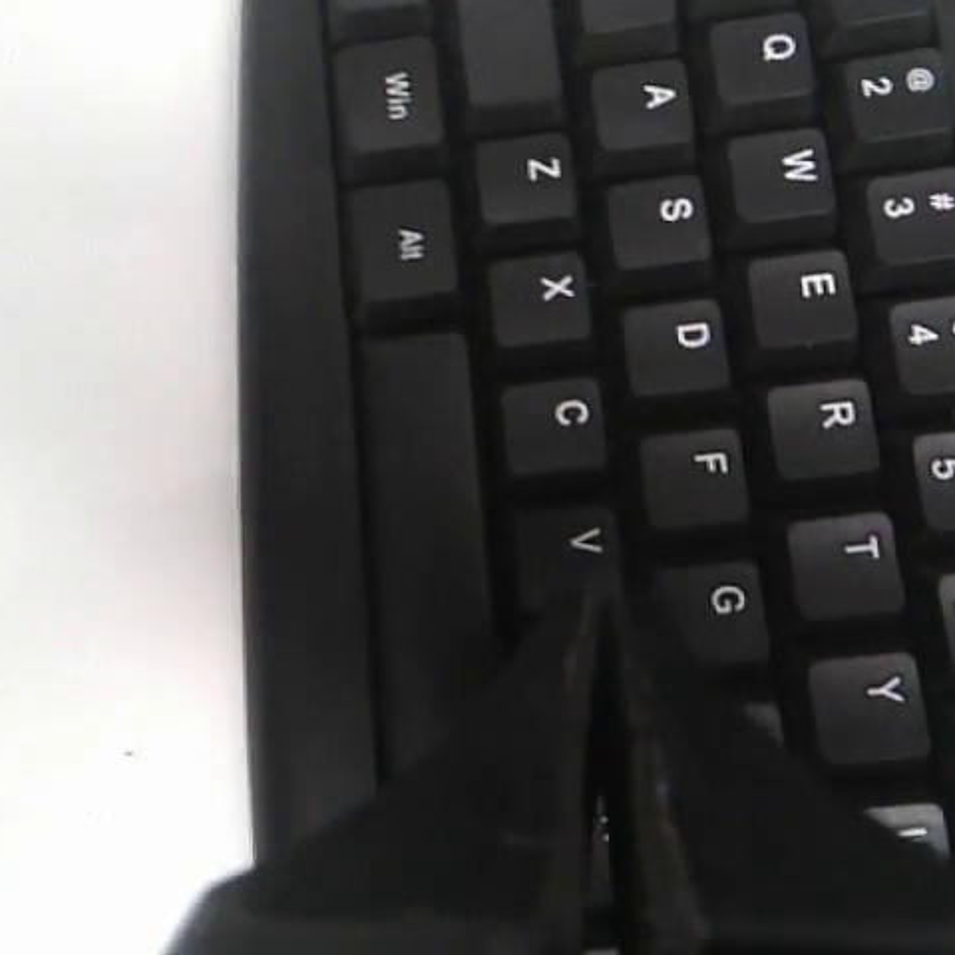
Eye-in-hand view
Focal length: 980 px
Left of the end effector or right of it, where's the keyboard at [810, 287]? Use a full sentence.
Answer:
With respect to the fingers, the keyboard at [810, 287] is located on the right.
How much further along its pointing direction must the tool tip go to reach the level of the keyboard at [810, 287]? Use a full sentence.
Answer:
In the pointing direction, the distance still to close between the jaws and the keyboard at [810, 287] is 4.3 cm.
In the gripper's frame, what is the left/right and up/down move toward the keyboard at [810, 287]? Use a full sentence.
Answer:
To line the gripper up with the keyboard at [810, 287] in its own frame, it should move 3.1 cm right and 4.4 cm up.
